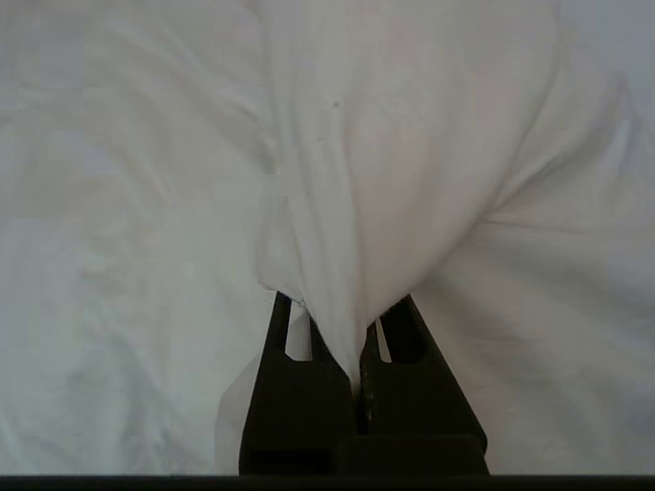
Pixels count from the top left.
Could you estimate how far point <180, 392> is from the camera? Answer in a sentence. -> The depth of point <180, 392> is 41.1 cm.
Distance, point <98, 249> to point <160, 235>? Answer in a sentence. -> From point <98, 249> to point <160, 235> it is 8.8 cm.
What's the z-distance of point <98, 249> from the camera? Answer in a sentence. -> The distance from the camera to point <98, 249> comes out to 51.7 cm.
Please compute the straight-line distance between point <153, 425> and point <79, 268>. Answer in a sentence. -> The distance from point <153, 425> to point <79, 268> is 20.6 cm.
Distance of point <160, 235> from the lens? Answer in a sentence. -> In camera coordinates, point <160, 235> has a depth of 49.8 cm.
